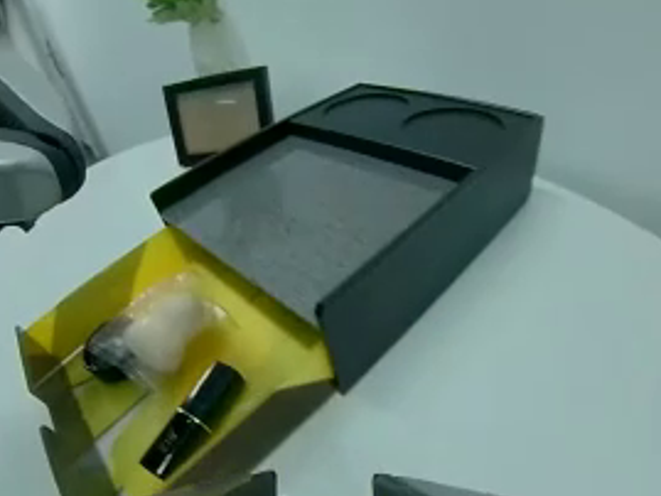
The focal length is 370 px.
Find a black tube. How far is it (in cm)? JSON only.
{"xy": [185, 416], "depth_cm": 19.6}
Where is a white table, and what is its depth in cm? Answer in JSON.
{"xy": [649, 416], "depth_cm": 16.8}
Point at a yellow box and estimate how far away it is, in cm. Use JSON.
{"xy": [254, 320], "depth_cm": 26.3}
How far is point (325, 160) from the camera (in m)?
0.288
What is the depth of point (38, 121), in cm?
10.1
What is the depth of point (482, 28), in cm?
29.5
